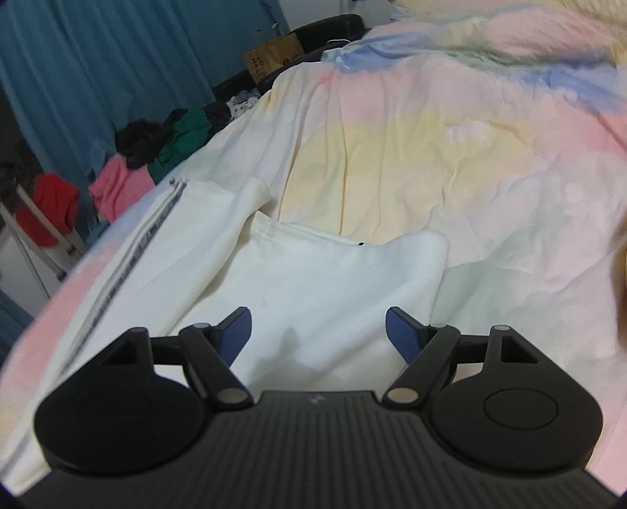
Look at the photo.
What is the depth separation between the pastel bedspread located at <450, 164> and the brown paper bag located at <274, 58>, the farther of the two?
103.3 cm
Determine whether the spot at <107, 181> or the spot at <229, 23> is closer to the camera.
The spot at <107, 181>
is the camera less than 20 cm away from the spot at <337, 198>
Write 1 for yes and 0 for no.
0
